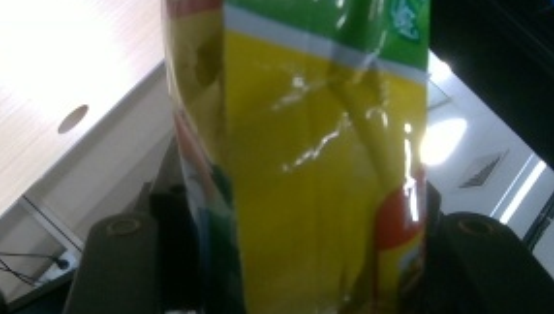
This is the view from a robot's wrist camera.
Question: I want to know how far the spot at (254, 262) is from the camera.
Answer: 6.5 cm

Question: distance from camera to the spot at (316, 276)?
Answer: 6.7 cm

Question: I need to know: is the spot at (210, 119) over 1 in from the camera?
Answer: yes

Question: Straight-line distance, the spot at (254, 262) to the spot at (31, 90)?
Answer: 45.1 cm

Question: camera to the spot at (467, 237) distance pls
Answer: 7.6 cm

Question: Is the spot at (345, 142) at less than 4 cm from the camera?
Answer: no

